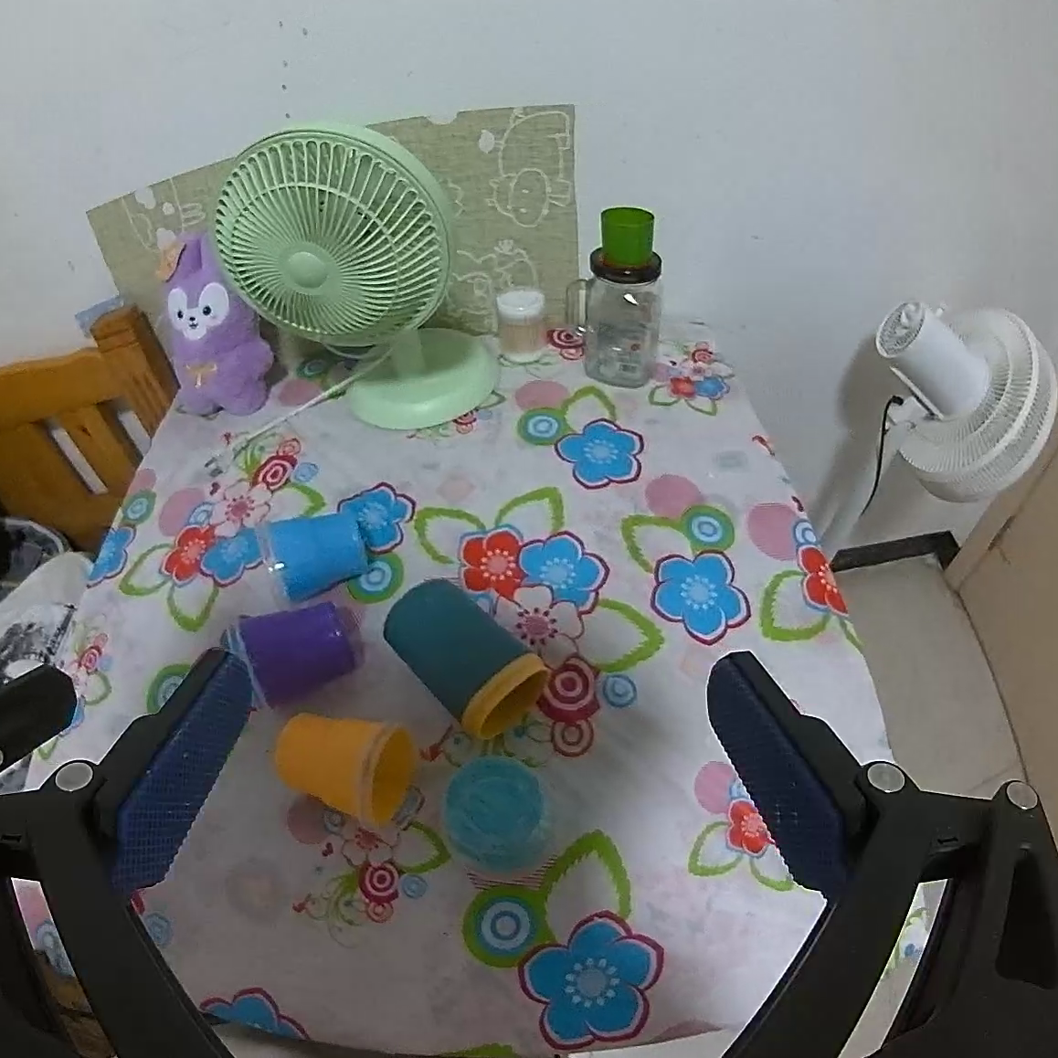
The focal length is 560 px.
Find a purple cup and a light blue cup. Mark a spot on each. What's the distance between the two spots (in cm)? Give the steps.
Purple cup: at (299, 652), depth ≈ 35.7 cm
Light blue cup: at (313, 555), depth ≈ 41.7 cm
Offset in the image plane ≈ 6.0 cm
Depth offset = 41.7 − 35.7 = 6.0 cm
Straight-line distance = √(offset in the image plane² + depth offset²) = √(6.0² + 6.0²) = 8.5 cm
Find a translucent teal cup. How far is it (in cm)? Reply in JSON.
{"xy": [497, 813], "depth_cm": 26.6}
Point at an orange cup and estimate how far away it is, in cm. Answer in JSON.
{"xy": [346, 764], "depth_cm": 28.9}
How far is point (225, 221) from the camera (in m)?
0.394
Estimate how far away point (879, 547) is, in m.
1.119
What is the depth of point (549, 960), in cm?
24.9
